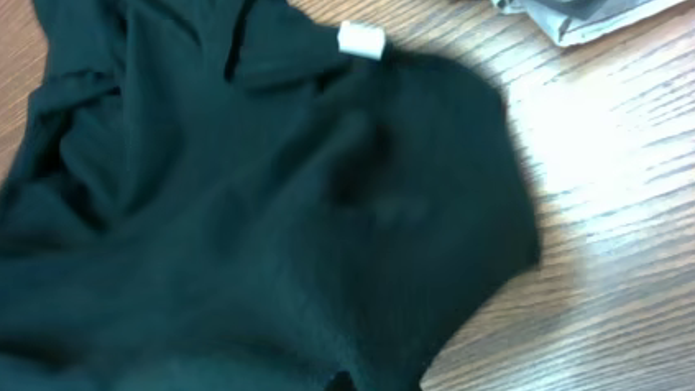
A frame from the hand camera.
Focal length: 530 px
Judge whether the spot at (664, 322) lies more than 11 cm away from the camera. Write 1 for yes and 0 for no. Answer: 1
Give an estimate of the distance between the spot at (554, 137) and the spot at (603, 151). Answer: 2.7 cm.
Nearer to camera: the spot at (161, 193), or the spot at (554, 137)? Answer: The spot at (554, 137).
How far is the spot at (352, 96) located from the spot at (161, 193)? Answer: 15.9 cm.
